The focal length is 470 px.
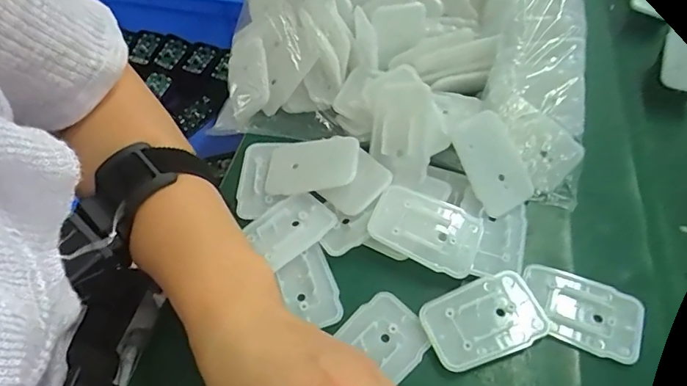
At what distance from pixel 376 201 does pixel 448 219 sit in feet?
0.155

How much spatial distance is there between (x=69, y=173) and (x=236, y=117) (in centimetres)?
23.0

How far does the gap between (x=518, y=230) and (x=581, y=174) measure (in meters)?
0.061

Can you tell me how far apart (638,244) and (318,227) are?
0.208 metres

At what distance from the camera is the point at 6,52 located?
0.212m

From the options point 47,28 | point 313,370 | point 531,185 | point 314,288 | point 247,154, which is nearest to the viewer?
point 313,370

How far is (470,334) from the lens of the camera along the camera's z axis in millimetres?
265

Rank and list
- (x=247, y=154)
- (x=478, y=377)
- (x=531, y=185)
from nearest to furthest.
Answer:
1. (x=478, y=377)
2. (x=531, y=185)
3. (x=247, y=154)

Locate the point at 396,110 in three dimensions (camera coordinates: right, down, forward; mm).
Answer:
(36, -56, 315)

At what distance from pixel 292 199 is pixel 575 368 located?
0.652 feet

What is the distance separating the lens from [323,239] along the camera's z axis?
0.305m

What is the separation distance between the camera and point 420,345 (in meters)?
0.269

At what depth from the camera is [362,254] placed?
0.299 metres

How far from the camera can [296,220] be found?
0.314m

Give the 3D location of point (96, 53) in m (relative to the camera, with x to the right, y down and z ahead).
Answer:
(-0.134, -0.076, 0.255)

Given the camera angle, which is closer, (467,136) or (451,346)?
(451,346)

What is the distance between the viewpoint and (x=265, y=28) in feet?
1.286

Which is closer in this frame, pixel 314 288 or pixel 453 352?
pixel 453 352

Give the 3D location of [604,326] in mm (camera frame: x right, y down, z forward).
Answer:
(149, 77, 268)

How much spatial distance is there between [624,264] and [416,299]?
13.5 centimetres

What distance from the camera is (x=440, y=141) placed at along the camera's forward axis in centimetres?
30.2

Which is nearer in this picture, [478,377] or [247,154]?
[478,377]

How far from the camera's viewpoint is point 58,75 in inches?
9.45
